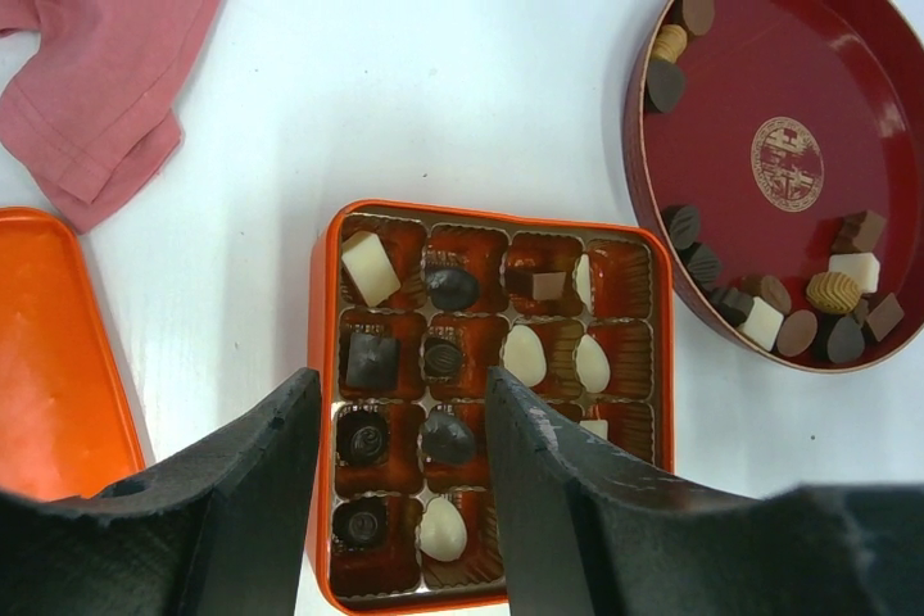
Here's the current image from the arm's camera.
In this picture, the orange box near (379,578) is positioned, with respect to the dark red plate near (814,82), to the left.
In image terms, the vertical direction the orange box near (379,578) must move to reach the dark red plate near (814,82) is up.
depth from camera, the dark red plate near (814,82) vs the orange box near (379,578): farther
